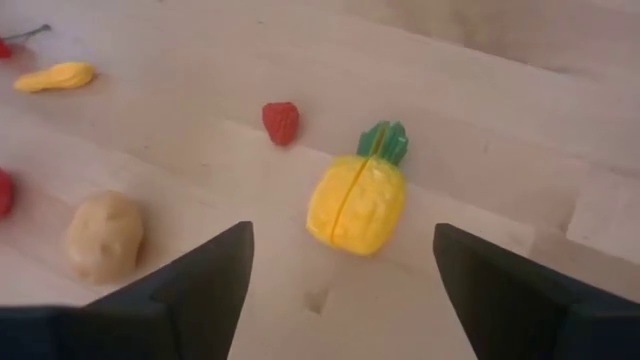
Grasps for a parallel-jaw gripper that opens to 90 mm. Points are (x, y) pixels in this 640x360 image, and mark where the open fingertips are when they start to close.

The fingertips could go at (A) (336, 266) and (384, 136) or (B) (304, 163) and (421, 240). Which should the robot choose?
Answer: B

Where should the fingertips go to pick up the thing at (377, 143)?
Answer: [[321, 157], [420, 217]]

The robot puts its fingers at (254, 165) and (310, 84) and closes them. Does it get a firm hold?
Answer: Yes

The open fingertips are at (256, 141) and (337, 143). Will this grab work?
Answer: No

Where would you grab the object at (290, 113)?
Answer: [[258, 152], [311, 98]]

